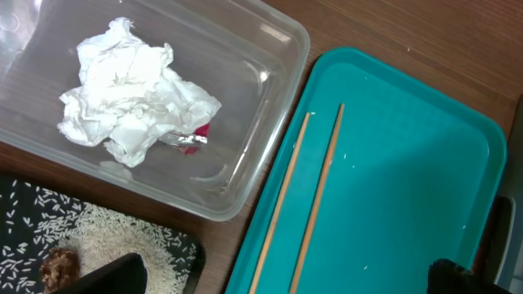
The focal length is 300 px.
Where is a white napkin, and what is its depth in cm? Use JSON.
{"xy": [134, 103], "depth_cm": 27.2}
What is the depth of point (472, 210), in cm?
41.8
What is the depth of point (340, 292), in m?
0.37
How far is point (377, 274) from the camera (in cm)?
38.5
